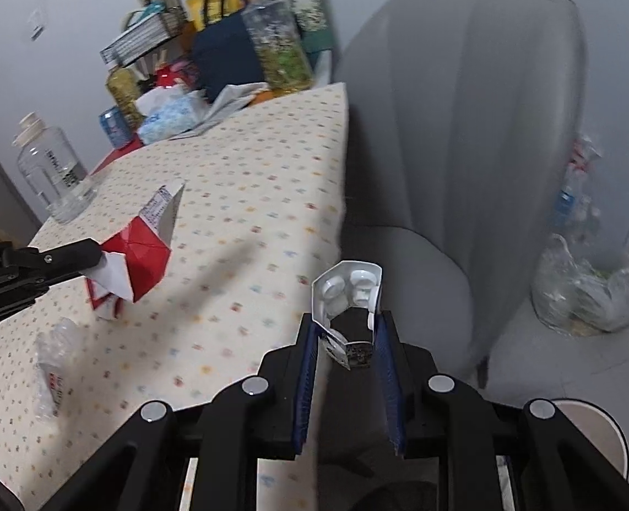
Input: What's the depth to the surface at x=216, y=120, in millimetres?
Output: 600 mm
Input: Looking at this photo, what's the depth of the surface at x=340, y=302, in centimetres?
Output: 11.9 cm
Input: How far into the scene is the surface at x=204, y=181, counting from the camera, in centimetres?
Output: 42.7 cm
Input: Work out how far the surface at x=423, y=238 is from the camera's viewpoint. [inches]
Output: 25.2 in
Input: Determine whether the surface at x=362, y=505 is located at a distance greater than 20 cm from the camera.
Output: Yes
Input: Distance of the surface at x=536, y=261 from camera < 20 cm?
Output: No
